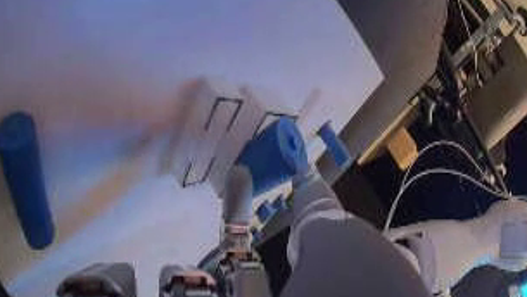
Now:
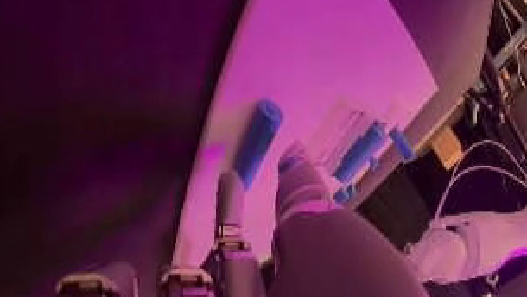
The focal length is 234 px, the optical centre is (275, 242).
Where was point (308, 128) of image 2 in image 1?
[157, 139]
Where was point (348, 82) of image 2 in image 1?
[209, 57]
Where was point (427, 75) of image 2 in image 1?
[369, 59]
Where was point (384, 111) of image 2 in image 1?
[305, 105]
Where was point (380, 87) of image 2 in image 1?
[288, 67]
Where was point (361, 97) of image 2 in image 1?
[252, 83]
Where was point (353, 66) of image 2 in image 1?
[210, 29]
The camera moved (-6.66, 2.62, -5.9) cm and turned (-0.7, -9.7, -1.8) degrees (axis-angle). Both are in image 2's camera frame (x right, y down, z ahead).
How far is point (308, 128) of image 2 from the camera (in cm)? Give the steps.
Same point in image 1: (157, 139)
Lens distortion: too large to triangulate
Depth by eye ≈ 17.4 cm
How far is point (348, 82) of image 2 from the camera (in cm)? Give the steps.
Same point in image 1: (209, 57)
Lens distortion: too large to triangulate
Depth by eye ≈ 15.4 cm
